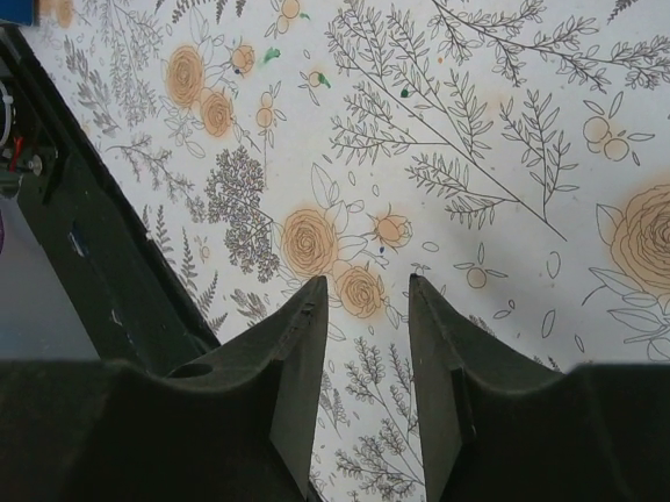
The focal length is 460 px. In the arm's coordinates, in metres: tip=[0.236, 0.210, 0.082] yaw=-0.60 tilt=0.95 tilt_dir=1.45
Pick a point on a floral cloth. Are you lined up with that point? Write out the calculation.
Floral cloth: at (504, 123)
Going straight down, the gripper lands at: (452, 261)
Error right in the picture ≈ 0.023 m
Error up in the picture ≈ 0.060 m
Picture right, in the arm's axes = (cos(yaw), sin(yaw)) = (cos(-0.60), sin(-0.60)) = (0.825, -0.565)
Picture up, in the arm's axes = (-sin(yaw), cos(yaw)) = (0.565, 0.825)
Move = error right × picture right + error up × picture up = 0.023 × (0.825, -0.565) + 0.060 × (0.565, 0.825) = (0.053, 0.037) m
Target = tip + move = (0.236, 0.210) + (0.053, 0.037) = (0.289, 0.247) m
Length of the move = √(0.053² + 0.037²) = 0.065 m
Lined up (within 0.02 m)? 0.065 ≥ 0.02, so no
